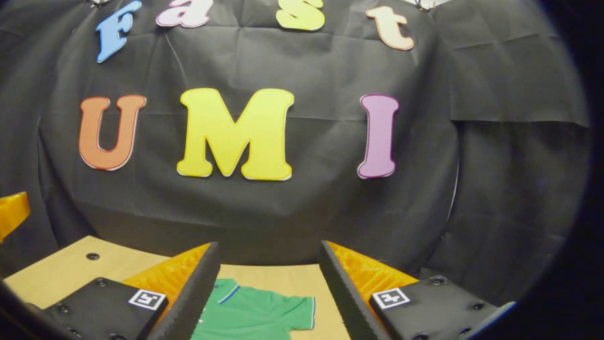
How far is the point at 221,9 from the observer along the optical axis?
22.11 inches

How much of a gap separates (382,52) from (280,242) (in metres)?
0.874

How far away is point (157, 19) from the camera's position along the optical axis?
48.3cm

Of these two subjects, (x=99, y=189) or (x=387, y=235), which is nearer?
(x=99, y=189)

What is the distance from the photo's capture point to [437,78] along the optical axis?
28.90 inches

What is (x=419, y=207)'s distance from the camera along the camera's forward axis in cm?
75.0

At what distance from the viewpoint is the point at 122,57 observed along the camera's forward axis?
468mm

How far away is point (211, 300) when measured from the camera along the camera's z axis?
1.388 feet

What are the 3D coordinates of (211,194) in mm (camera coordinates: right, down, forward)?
(-264, 87, 595)

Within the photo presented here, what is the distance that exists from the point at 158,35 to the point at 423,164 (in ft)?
3.726

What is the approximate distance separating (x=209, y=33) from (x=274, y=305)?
98.7 cm

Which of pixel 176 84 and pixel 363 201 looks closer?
pixel 176 84

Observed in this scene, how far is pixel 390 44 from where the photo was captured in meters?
0.707

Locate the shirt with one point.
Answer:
(236,334)

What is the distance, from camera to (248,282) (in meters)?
0.551

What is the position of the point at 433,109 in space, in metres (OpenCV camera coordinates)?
(0.552, -0.259, 0.733)

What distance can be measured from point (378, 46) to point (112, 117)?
1036mm

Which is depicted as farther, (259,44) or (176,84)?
(259,44)
